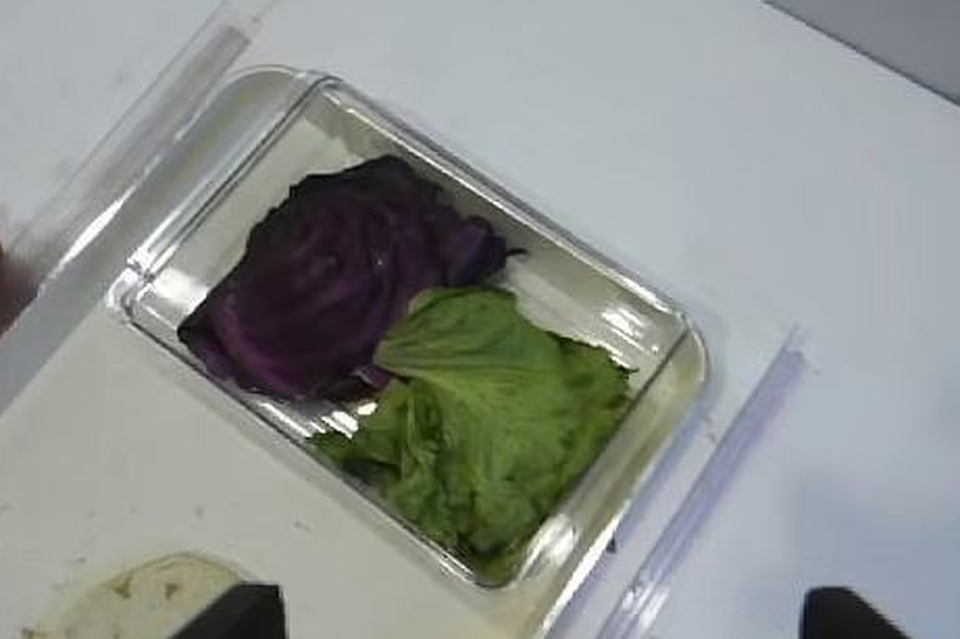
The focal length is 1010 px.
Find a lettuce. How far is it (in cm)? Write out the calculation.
Location: (490, 415)
Opposite edges: (379, 344), (571, 483)
Size in pixels = sqrt((571 - 379)**2 + (483 - 344)**2) = 237 px
True size ~ 9.6 cm
Depth = focal length * true size / size in pixels = 1010 * 9.6 / 237 = 40.9 cm
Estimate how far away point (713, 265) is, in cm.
46.3
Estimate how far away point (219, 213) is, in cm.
47.0
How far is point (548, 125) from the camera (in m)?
0.485
